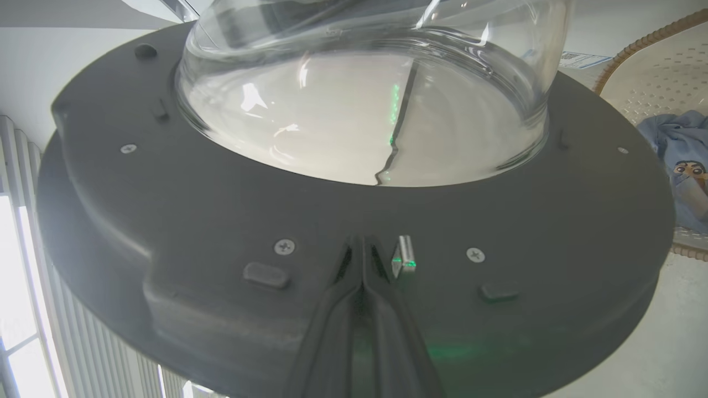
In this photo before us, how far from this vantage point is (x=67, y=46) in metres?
1.102

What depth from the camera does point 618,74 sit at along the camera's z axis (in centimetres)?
32.9

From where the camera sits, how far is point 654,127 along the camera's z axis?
32.5 centimetres

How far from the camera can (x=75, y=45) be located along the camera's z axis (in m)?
1.102
